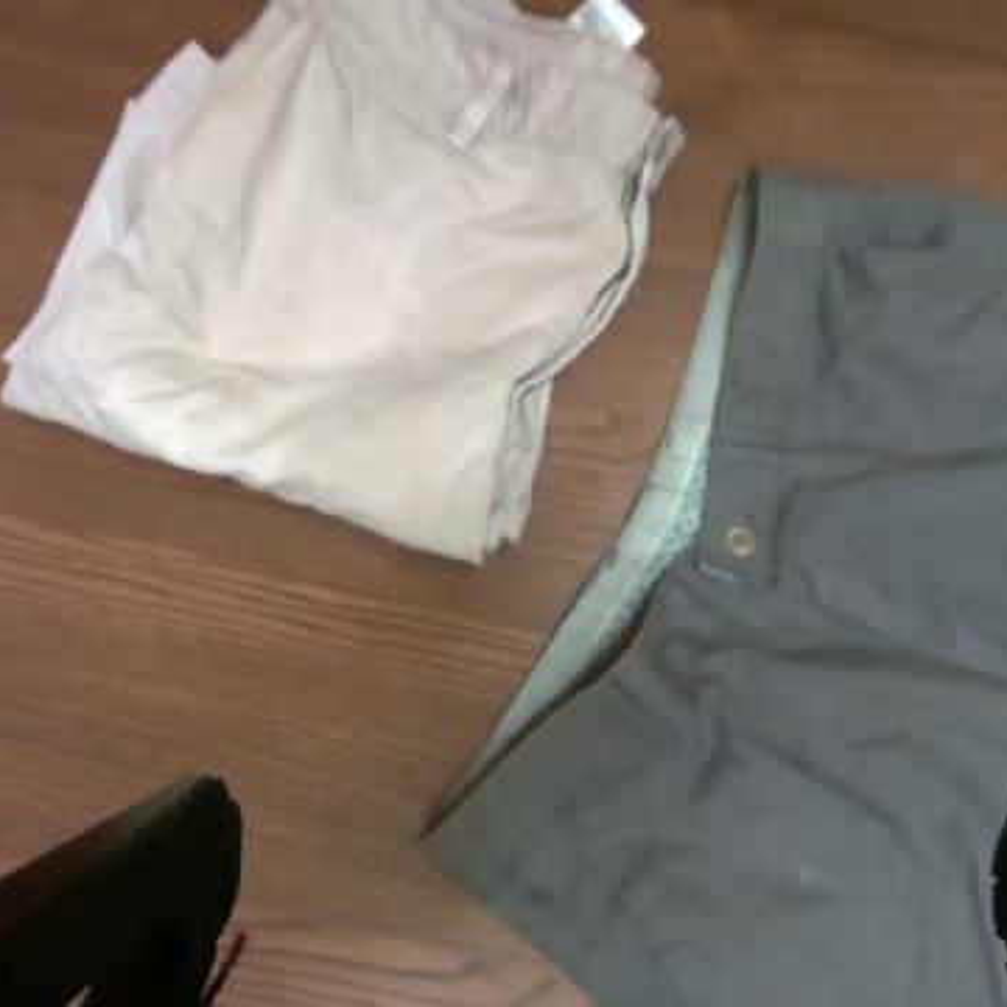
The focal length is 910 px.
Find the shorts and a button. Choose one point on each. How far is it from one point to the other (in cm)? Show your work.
Shorts: at (356, 247), depth ≈ 45.4 cm
Button: at (742, 544), depth ≈ 47.9 cm
Gap in the image plane ≈ 24.6 cm
Depth gap = 47.9 − 45.4 = 2.5 cm
Straight-line distance = √(gap in the image plane² + depth gap²) = √(24.6² + 2.5²) = 24.7 cm
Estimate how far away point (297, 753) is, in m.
0.459
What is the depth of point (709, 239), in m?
0.505
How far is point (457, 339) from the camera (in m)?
0.445
